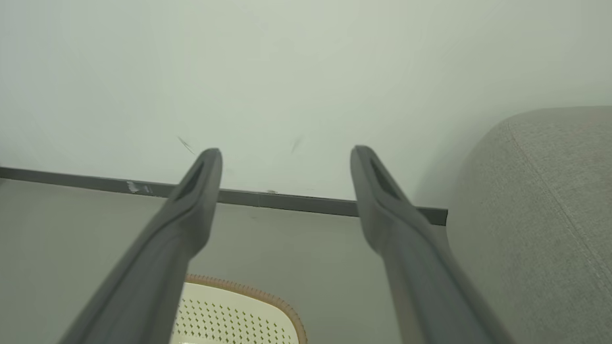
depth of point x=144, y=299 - 6.2 cm
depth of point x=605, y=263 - 27.0 cm
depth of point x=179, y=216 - 8.0 cm
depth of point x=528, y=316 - 31.7 cm
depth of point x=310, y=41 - 51.4 cm
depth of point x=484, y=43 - 47.7 cm
